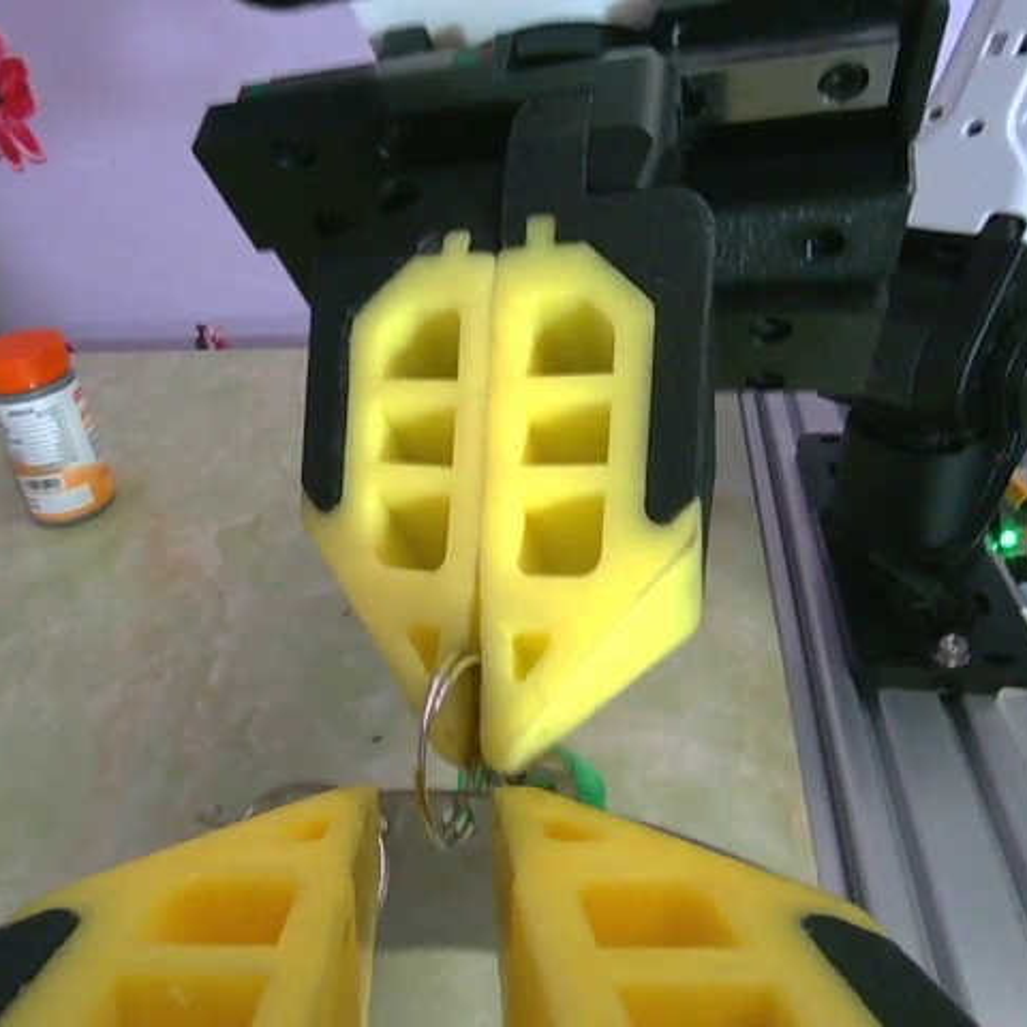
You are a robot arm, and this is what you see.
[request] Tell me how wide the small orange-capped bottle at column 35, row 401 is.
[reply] 50 mm or so.
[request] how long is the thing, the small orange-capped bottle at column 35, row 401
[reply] Around 114 mm, longest side.
